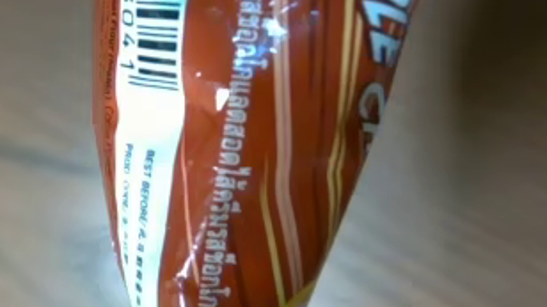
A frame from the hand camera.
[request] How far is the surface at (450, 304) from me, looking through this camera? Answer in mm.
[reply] I'd say 213 mm.
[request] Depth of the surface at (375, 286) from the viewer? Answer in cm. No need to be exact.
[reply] Its depth is about 22 cm.
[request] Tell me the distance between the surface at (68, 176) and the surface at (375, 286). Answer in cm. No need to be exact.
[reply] About 13 cm apart.
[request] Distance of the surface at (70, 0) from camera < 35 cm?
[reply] Yes
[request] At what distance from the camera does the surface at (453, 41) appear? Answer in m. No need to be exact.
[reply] It's 0.19 m away.
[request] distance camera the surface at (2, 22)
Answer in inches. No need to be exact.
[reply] Estimated at 9 in.
